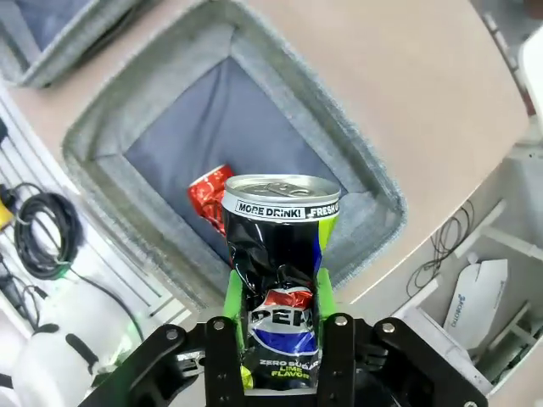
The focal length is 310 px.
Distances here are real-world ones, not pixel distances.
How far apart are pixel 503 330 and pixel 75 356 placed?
76.71 inches

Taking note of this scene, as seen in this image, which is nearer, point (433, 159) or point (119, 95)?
point (119, 95)

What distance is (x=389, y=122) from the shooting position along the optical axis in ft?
1.106

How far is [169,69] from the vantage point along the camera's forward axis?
29.1 cm

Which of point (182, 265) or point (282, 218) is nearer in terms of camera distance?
point (282, 218)

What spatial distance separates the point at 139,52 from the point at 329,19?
0.215 metres

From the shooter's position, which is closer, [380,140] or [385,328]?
[385,328]

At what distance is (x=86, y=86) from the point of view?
0.954 ft

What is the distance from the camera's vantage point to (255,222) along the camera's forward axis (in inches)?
4.58

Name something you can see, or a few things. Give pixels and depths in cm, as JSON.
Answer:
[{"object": "dark blue-black can", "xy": [280, 255], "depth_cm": 11.9}, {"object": "crushed red can", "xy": [208, 197], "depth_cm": 28.3}]

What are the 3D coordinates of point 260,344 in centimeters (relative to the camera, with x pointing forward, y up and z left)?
(11.7, -5.4, 0.5)

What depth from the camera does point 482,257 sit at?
118.5 cm

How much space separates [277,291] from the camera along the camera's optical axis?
4.78 inches

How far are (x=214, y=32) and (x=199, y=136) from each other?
116 millimetres

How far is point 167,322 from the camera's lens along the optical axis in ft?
1.625

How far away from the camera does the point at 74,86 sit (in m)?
0.288

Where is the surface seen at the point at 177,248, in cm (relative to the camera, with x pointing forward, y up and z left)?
(33.5, -4.4, 10.7)

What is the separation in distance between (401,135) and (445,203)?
114 mm
